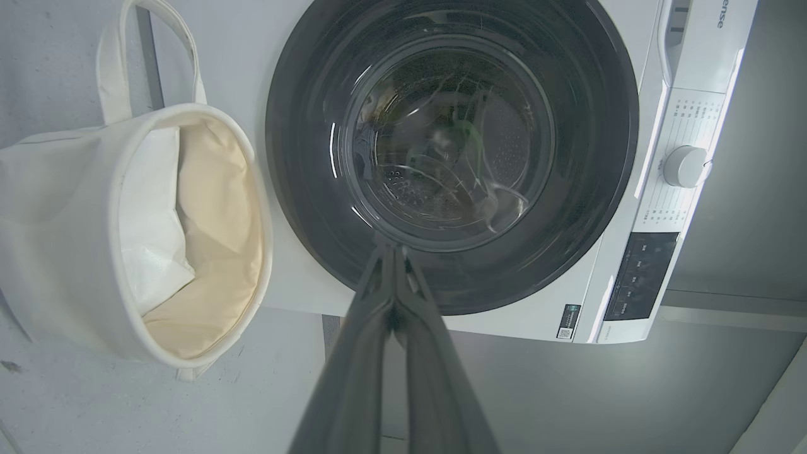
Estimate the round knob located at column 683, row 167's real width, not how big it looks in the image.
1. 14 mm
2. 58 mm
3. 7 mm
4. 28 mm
2. 58 mm

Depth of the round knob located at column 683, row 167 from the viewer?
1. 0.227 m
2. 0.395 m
2. 0.395 m

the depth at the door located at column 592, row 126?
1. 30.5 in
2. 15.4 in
2. 15.4 in

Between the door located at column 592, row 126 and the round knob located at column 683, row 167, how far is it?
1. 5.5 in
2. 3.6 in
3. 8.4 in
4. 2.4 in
1. 5.5 in

